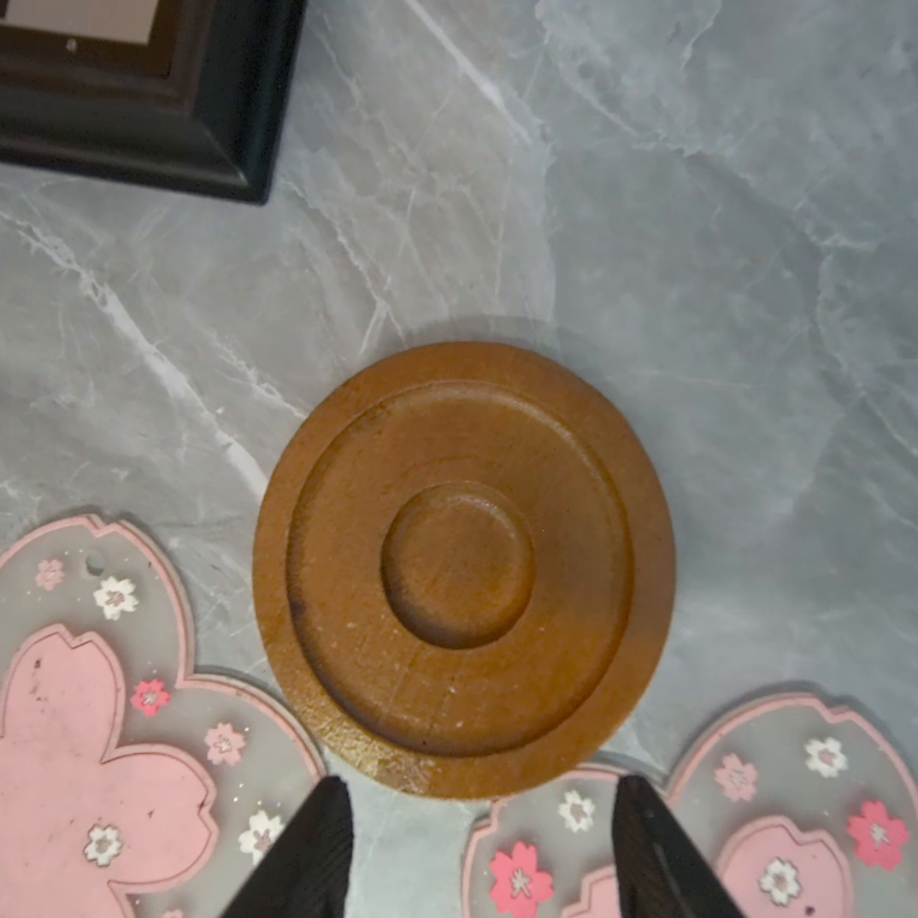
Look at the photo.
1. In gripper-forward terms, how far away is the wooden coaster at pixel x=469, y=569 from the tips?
Estimated 68 millimetres.
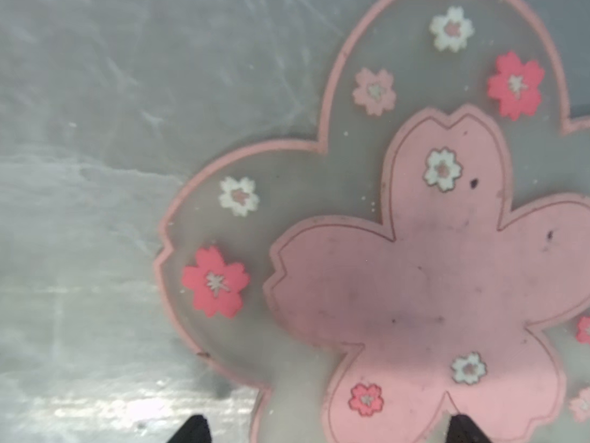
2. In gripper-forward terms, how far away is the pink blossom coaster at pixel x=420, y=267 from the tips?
Estimated 24 millimetres.
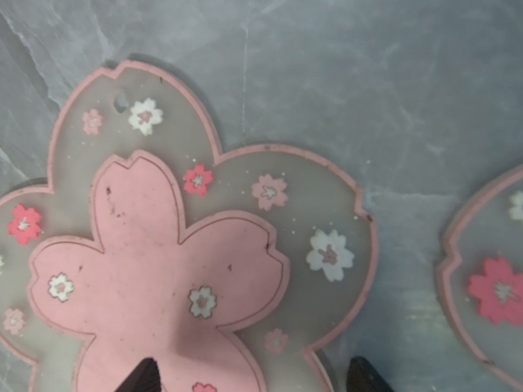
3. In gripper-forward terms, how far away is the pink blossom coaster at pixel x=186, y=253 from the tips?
Estimated 25 millimetres.
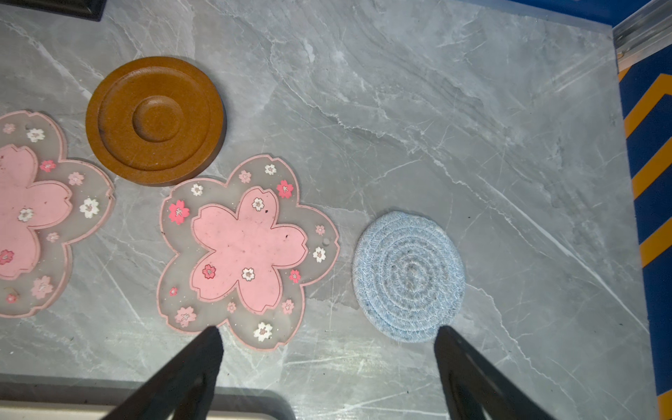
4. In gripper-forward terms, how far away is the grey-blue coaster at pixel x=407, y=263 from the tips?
Estimated 110 millimetres.
